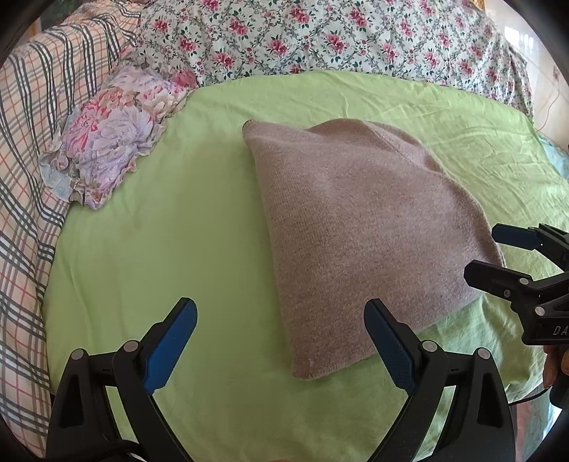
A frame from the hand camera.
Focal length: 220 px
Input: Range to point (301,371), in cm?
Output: 12.9 centimeters
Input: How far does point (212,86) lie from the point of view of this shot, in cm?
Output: 45.5 centimeters
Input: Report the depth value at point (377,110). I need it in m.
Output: 0.367 meters
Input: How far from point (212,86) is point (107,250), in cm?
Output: 47.1 centimeters
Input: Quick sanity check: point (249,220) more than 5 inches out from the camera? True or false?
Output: True
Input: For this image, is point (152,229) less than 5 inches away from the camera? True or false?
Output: False
